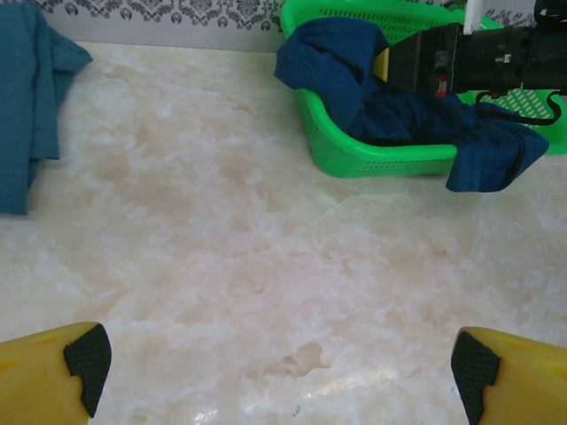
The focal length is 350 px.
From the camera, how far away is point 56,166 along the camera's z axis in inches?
13.95

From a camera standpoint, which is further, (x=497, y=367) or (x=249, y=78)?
(x=249, y=78)

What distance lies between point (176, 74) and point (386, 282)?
0.367 metres

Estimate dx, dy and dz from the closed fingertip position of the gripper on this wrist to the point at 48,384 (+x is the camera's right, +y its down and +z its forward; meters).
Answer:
(-0.048, 0.001, -0.022)

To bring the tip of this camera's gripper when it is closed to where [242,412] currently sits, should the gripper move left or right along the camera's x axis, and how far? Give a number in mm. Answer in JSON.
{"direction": "left", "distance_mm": 31}

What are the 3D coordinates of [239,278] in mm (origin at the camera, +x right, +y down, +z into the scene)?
(-38, 62, 346)

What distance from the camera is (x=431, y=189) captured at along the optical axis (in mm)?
468

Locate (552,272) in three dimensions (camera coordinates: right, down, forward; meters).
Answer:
(0.359, 0.074, 0.450)

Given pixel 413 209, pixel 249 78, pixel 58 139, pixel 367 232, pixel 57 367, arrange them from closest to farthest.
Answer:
pixel 57 367, pixel 58 139, pixel 367 232, pixel 413 209, pixel 249 78

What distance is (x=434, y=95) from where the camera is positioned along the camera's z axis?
344 millimetres

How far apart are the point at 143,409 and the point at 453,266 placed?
360 mm

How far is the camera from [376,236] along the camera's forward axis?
40.9 centimetres

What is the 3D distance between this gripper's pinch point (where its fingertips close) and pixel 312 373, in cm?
25.5

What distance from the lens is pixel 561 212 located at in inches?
20.08

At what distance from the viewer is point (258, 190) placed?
0.400m

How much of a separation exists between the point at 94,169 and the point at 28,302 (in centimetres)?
14.2

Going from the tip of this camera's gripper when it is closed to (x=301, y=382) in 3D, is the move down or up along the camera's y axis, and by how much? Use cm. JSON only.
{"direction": "down", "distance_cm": 11.7}

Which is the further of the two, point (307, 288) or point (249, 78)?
point (249, 78)

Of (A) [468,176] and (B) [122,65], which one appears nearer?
(A) [468,176]

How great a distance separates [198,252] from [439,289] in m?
0.273

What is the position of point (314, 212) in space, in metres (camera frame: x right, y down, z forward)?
(0.042, -0.003, 0.404)

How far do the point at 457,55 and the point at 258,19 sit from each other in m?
0.271

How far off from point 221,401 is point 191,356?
0.045 metres

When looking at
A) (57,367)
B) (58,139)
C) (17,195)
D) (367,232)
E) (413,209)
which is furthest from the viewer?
(413,209)

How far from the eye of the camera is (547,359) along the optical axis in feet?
0.235

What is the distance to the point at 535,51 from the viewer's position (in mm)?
284

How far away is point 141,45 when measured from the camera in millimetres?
463
